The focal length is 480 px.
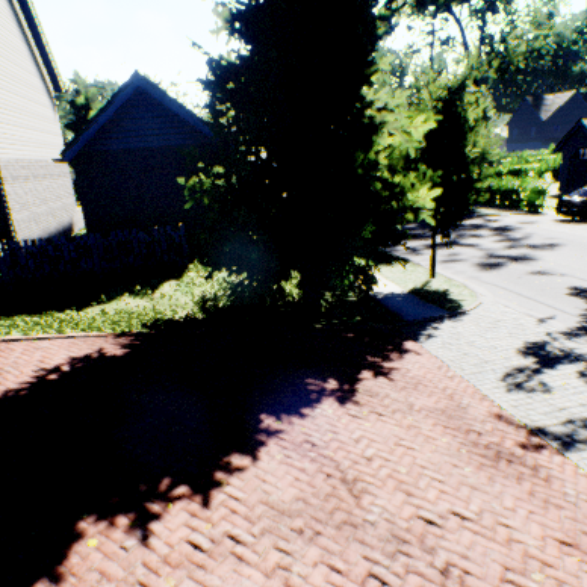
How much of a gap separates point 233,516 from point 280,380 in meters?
3.87

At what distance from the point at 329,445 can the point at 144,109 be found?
13.8 metres

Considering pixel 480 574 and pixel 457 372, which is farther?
pixel 457 372

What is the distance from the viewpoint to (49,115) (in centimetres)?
2316

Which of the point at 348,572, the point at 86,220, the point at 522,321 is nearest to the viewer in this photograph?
the point at 348,572

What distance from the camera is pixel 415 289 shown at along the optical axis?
15662mm

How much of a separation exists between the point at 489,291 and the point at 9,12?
2084 centimetres

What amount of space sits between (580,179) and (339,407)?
39483 mm

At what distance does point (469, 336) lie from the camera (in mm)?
11627

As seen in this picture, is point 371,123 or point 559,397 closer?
point 559,397

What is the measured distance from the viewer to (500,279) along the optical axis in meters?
16.7

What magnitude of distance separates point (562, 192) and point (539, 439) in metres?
39.2

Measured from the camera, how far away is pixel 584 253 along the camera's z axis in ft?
63.8

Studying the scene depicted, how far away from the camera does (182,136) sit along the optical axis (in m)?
17.0

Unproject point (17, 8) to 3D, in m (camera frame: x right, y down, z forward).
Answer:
(-11.53, -11.71, 20.66)

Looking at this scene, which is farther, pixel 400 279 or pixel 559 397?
pixel 400 279

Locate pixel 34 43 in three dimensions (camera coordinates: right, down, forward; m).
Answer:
(-11.82, -11.20, 22.42)

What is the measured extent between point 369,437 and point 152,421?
132 inches

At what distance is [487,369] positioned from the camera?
9.88 m

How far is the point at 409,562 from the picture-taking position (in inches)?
190

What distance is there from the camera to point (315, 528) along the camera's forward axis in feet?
17.1

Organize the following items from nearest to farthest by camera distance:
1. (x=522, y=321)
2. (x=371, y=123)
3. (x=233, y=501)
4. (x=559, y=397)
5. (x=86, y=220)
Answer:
(x=233, y=501) → (x=559, y=397) → (x=371, y=123) → (x=522, y=321) → (x=86, y=220)

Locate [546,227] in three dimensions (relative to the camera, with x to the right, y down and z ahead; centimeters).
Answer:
(1268, -314, 2547)
